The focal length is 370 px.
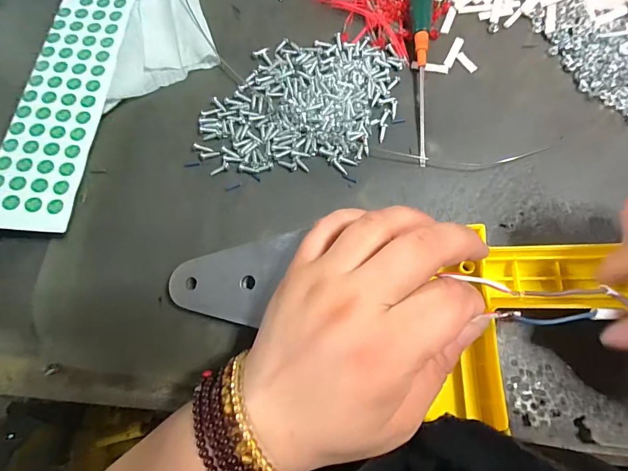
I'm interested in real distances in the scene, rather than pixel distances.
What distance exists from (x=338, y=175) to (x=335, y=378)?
14.2cm

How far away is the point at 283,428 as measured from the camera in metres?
0.161

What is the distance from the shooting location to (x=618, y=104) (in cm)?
25.3

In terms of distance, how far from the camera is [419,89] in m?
0.262

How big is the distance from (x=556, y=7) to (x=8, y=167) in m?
0.406

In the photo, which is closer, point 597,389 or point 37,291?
point 597,389

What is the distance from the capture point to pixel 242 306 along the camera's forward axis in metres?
0.222

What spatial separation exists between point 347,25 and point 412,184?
138 mm

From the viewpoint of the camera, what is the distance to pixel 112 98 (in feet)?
0.870

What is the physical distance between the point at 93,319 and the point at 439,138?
25.6 cm

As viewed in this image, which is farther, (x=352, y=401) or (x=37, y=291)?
(x=37, y=291)

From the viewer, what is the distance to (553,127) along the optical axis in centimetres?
25.4

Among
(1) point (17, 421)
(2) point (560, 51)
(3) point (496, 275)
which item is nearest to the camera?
(3) point (496, 275)

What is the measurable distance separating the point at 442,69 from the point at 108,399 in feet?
1.027

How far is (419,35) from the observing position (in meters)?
0.264

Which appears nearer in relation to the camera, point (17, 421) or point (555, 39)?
point (555, 39)

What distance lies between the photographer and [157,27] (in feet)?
0.916

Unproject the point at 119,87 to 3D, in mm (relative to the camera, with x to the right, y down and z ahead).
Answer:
(-141, -108, 268)

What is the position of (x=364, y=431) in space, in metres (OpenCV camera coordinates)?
(0.020, 0.077, 0.151)

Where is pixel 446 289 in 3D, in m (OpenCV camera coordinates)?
(0.056, 0.022, 0.156)

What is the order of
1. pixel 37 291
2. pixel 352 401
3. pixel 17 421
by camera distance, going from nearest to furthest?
pixel 352 401
pixel 37 291
pixel 17 421

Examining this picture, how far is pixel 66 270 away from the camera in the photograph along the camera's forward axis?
25.0cm

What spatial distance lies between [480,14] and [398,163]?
14.3cm
